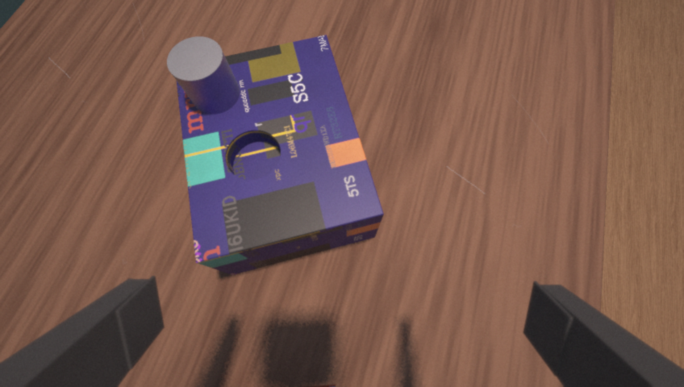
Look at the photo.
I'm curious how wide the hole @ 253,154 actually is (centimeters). Around 4 cm.
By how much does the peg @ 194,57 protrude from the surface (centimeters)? Around 3 cm.
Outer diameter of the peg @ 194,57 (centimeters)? Around 3 cm.
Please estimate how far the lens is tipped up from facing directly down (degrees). Around 20 deg.
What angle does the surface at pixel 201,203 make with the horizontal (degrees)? Around 0 deg.
